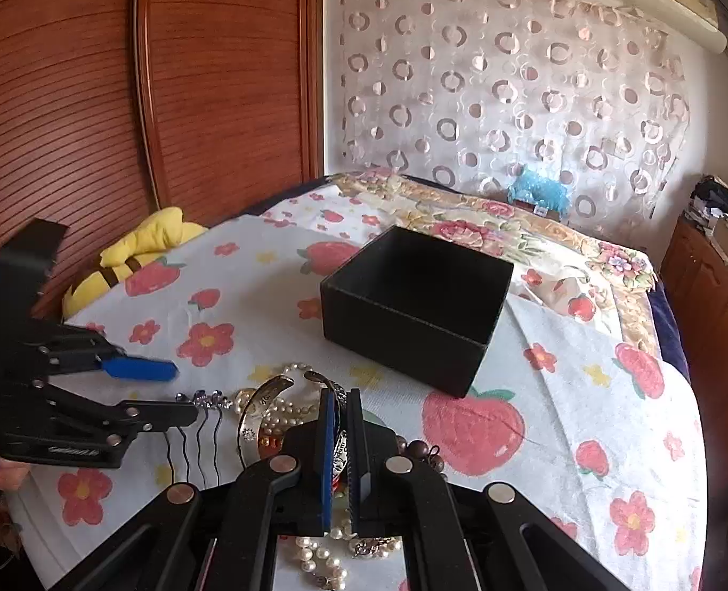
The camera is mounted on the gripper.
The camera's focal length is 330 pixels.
* **nearest to cam (the spot at pixel x=240, y=118|the spot at pixel x=160, y=475):** The spot at pixel x=160, y=475
* **camera range to the spot at pixel x=488, y=93:** 62.3 inches
* **direct distance the spot at pixel x=488, y=93–the spot at pixel x=235, y=145:** 59.0 inches
* **sensor-to-spot at pixel x=213, y=470 distance:** 6.7 inches
* **the spot at pixel x=235, y=145 camera distance:** 37.5 inches
